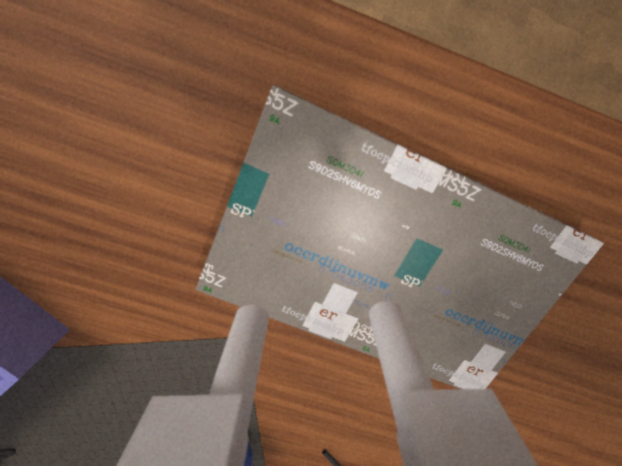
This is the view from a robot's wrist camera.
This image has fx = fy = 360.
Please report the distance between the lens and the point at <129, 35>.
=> 20.7 cm
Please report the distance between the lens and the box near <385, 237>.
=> 22.6 cm
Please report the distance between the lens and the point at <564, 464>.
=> 33.5 cm
